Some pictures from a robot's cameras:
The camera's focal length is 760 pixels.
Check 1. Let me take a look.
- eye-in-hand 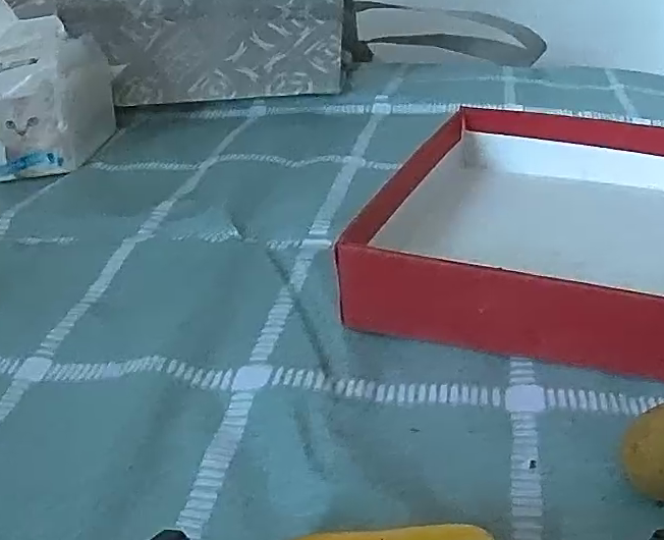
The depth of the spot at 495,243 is 33.3 centimeters.
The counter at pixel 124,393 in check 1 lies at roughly 25.3 centimeters from the camera.
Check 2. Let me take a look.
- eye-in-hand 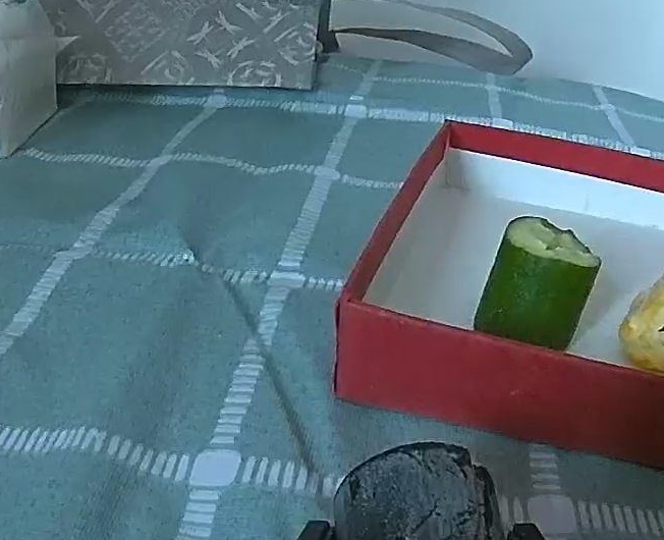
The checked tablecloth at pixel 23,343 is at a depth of 24.2 centimeters.
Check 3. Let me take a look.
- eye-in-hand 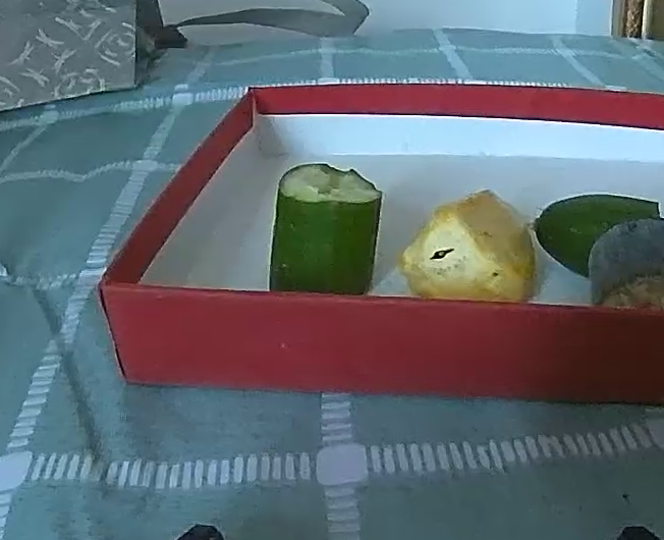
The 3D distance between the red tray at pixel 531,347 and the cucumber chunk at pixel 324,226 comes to 7.7 centimeters.
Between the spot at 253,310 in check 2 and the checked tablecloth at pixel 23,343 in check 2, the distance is 8.1 centimeters.
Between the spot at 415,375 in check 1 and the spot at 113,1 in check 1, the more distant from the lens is the spot at 113,1 in check 1.
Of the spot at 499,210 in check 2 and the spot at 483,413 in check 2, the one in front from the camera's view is the spot at 483,413 in check 2.
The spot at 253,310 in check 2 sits 26.9 centimeters from the camera.
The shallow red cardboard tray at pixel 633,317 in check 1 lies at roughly 23.5 centimeters from the camera.
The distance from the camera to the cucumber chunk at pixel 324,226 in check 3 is 23.6 centimeters.
